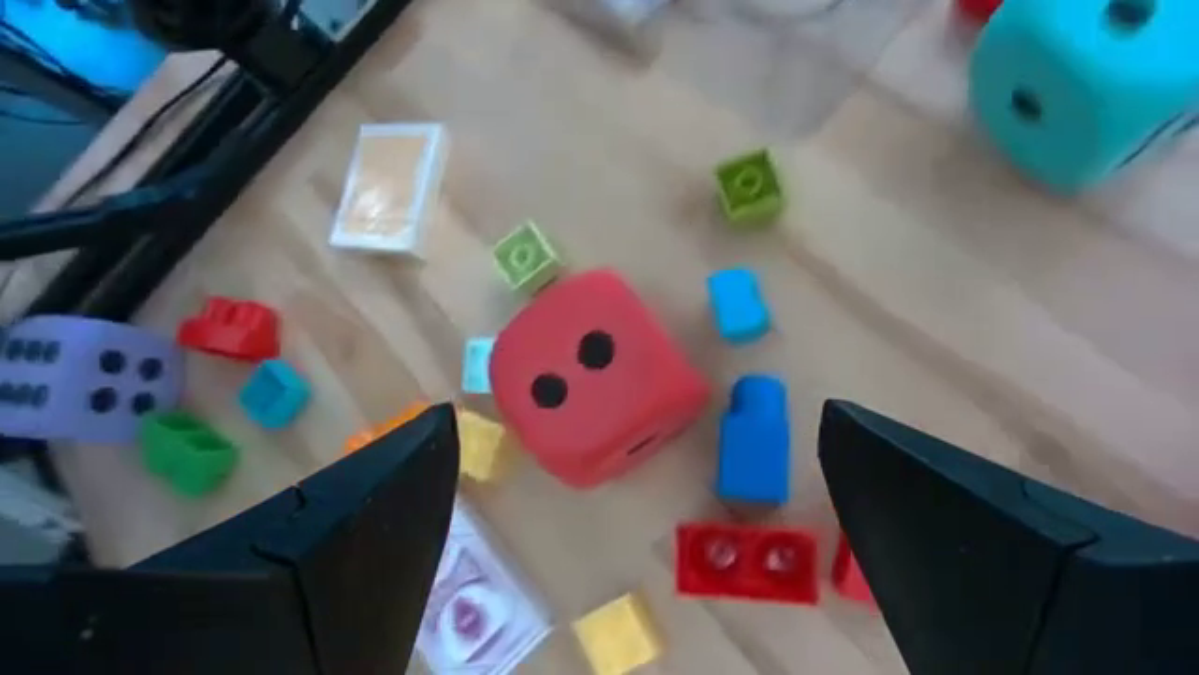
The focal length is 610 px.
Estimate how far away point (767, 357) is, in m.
0.324
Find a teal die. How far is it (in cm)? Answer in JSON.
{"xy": [1083, 64], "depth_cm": 23.5}
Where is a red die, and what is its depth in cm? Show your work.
Location: (596, 385)
Edge pixels: (517, 436), (659, 323)
Apparent size = √((659 - 517)² + (436 - 323)²) = 181 px
Physical size ≈ 8.1 cm
Distance from the camera = focal length × physical size / apparent size = 610 × 8.1 / 181 = 27.3 cm
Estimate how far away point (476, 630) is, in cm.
32.2
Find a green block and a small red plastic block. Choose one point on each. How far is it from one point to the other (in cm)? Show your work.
Green block: at (190, 456), depth ≈ 39.4 cm
Small red plastic block: at (739, 561), depth ≈ 27.4 cm
Gap in the image plane ≈ 33.0 cm
Depth gap = 39.4 - 27.4 = 12.0 cm
Distance = √(gap in the image plane² + depth gap²) = √(33.0² + 12.0²) = 35.1 cm
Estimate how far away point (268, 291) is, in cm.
44.6
